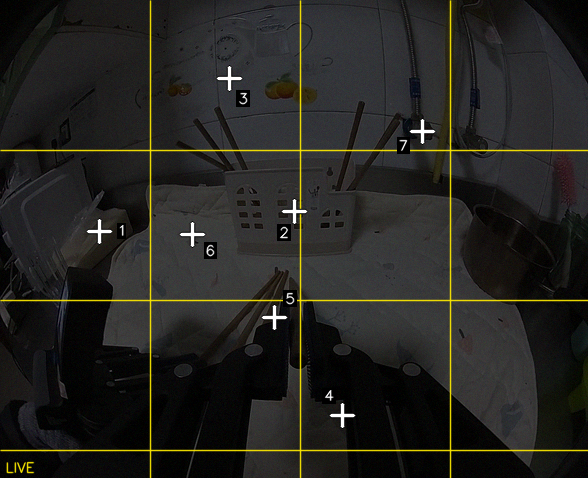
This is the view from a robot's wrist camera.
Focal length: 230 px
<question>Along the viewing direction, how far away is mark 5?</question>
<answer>Approximately 0.260 meters.</answer>
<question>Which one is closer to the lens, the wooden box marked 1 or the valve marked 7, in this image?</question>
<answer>The valve.</answer>
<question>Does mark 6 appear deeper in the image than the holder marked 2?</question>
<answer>Yes.</answer>
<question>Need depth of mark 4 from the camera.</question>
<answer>Approximately 0.159 meters.</answer>
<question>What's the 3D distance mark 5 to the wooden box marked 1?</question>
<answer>Approximately 0.488 meters.</answer>
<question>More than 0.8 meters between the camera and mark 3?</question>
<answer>No.</answer>
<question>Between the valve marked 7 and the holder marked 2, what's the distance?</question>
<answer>Approximately 0.266 meters.</answer>
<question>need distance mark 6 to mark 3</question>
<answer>Approximately 0.334 meters.</answer>
